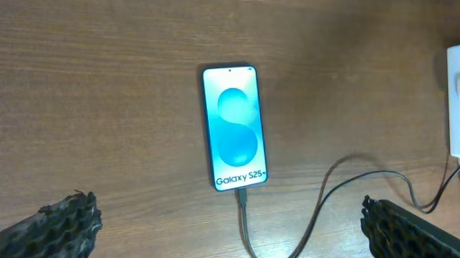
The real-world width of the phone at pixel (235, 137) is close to 74 mm.
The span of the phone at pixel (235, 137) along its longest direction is 156 mm.
